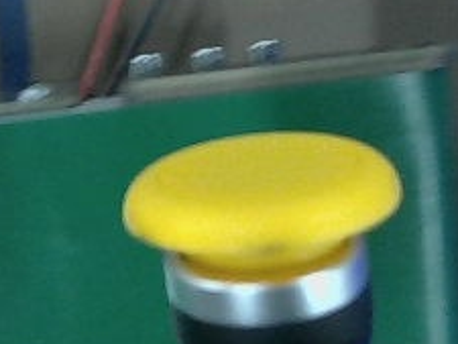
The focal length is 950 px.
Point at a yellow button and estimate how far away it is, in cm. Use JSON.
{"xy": [253, 206], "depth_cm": 13.5}
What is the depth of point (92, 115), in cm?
22.0
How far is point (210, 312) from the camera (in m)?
0.136
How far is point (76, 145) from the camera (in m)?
0.221
